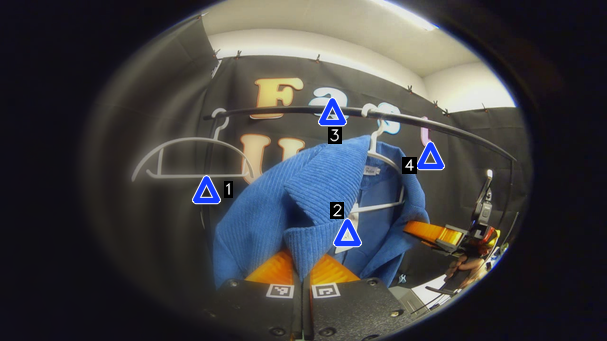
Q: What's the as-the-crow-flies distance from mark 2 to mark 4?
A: 118.1 cm
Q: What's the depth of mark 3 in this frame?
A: 23.9 cm
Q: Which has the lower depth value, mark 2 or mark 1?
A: mark 2
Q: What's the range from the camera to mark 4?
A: 88.7 cm
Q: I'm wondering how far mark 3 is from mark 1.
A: 34.7 cm
